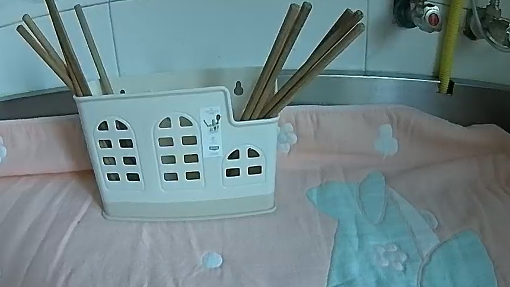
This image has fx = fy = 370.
Is a small rightward camera yaw a good way to centre the white utensil holder at x=171, y=152?

no

If you had to point to where the white utensil holder at x=171, y=152 is, would you point left or right of centre?

left

